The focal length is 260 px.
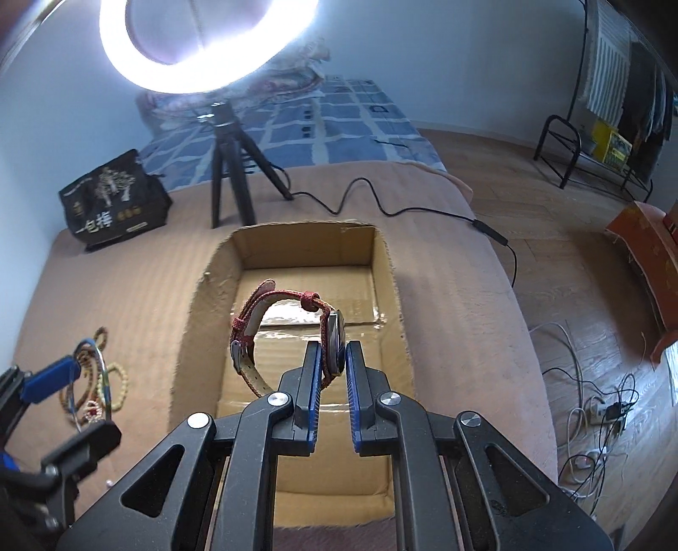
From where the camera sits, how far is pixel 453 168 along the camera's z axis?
1061 millimetres

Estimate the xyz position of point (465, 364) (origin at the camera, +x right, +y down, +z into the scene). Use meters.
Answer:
(0.134, 0.084, 0.231)

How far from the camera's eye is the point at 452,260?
1.024 ft

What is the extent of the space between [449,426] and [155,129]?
4.236 feet

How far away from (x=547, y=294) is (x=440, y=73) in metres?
1.30

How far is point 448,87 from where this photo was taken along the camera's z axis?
1.10 meters

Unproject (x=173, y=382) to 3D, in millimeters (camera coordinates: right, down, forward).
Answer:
(-124, 78, 164)

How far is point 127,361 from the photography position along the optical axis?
0.24 meters

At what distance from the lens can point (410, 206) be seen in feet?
1.22

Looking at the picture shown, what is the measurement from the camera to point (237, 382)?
22.6cm

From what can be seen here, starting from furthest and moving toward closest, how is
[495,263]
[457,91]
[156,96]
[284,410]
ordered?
[457,91]
[156,96]
[495,263]
[284,410]

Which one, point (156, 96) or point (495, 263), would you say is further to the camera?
point (156, 96)

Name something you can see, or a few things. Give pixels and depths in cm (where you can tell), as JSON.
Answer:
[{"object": "box", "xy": [305, 279], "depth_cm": 29.2}, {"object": "red-strapped watch", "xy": [335, 344], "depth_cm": 11.5}, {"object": "bangle", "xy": [102, 364]}, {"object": "black cable", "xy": [381, 208]}]

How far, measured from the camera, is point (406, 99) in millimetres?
1207

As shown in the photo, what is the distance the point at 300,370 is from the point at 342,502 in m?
0.15

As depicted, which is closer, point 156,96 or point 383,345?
point 383,345

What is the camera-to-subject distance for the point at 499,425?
0.618ft

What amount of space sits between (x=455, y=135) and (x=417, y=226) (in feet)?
4.61
